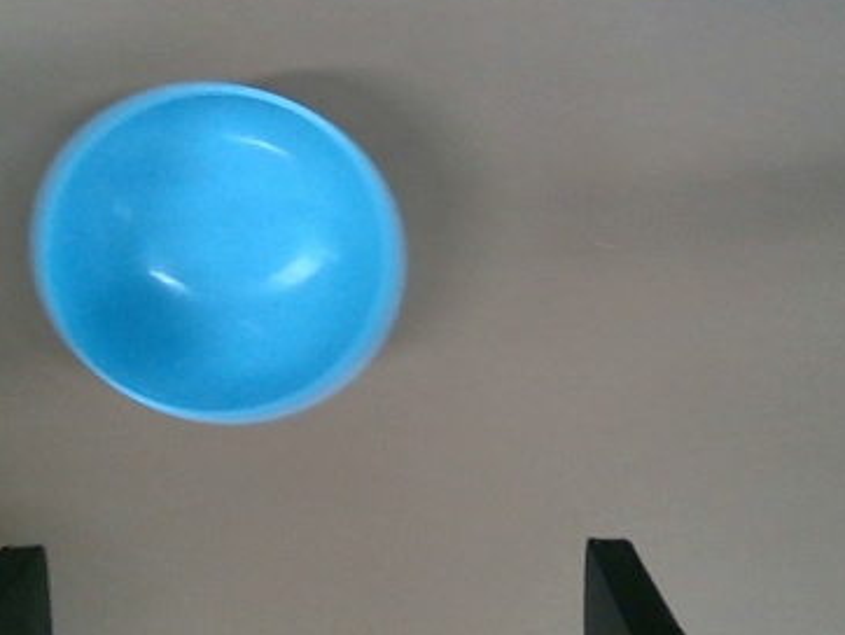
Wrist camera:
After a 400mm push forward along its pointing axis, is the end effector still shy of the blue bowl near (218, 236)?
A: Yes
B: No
B

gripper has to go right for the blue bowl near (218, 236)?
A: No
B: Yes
A

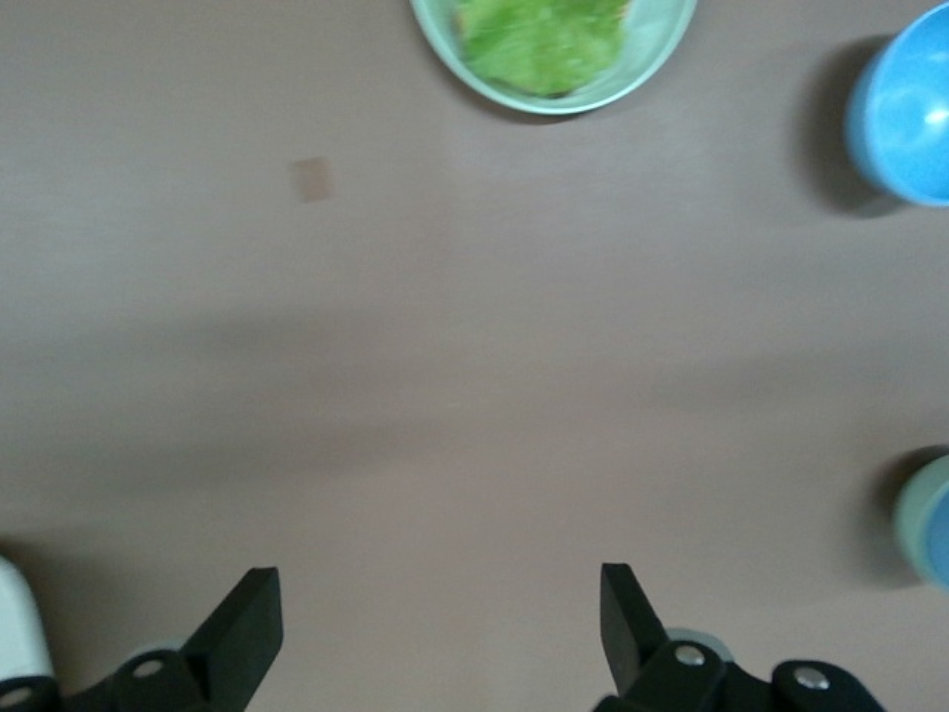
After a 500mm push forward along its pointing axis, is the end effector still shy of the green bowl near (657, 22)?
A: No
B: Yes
A

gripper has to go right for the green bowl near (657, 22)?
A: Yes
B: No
A

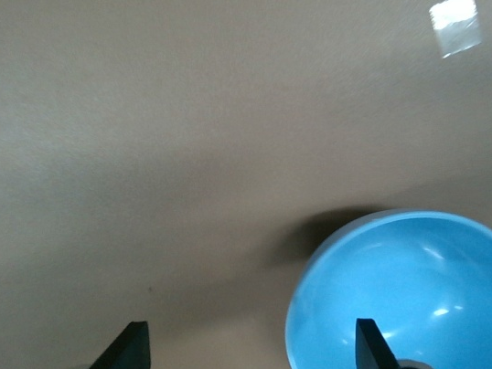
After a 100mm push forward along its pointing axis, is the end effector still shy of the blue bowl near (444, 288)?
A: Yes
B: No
B

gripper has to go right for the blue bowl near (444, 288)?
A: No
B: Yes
B

